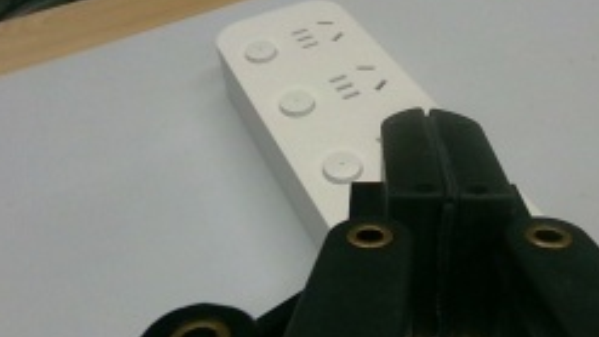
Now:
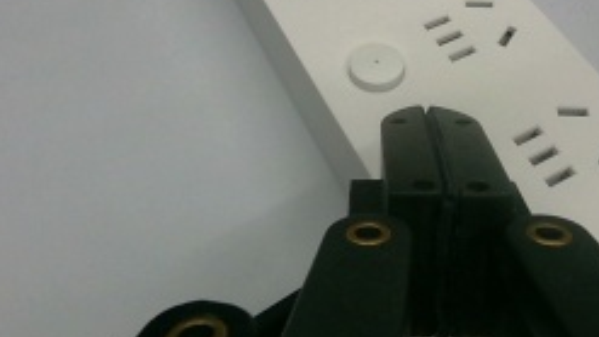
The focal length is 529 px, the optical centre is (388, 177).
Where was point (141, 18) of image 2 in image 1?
[174, 140]
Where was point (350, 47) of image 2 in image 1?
[324, 154]
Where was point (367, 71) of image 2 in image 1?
[336, 170]
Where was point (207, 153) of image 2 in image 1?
[221, 235]
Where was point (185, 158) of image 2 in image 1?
[205, 239]
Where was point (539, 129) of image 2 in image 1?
hidden
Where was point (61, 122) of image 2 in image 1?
[113, 216]
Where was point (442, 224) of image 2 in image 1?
on the gripper
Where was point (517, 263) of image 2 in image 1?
on the gripper
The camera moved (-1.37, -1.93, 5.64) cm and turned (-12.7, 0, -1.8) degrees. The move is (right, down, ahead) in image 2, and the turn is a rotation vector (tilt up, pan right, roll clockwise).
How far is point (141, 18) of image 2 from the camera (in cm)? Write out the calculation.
Same point in image 1: (174, 140)
Lens distortion: small
Corrected for the turn = (174, 140) rotated by (12.7, 0, 1.8) degrees = (168, 11)
Parallax in x = 168 - 141 = 27 px
Pixels from centre = 168 - 388 = -220 px
Depth = (focal length * move right - pixels from centre * move ahead) / parallax = (529 * (-1.37) - (-220) * 5.64) / 27 = (-724.73 - (-1240.8)) / 27 = 516.07 / 27 = 19.1 cm
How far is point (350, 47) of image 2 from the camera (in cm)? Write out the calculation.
Same point in image 1: (324, 154)
Lens distortion: small
Corrected for the turn = (324, 154) rotated by (12.7, 0, 1.8) degrees = (324, 31)
Parallax in x = 324 - 350 = -26 px
Pixels from centre = 324 - 388 = -64 px
Depth = (focal length * move right - pixels from centre * move ahead) / parallax = (529 * (-1.37) - (-64) * 5.64) / (-26) = (-724.73 - (-360.96)) / (-26) = -363.77 / (-26) = 14.0 cm
